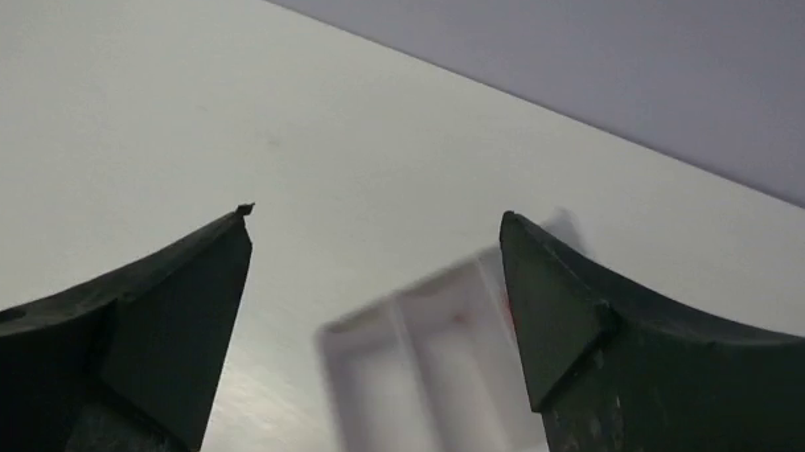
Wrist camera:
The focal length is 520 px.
fingertips → the white four-compartment box at (424, 373) ... 8.9 inches.
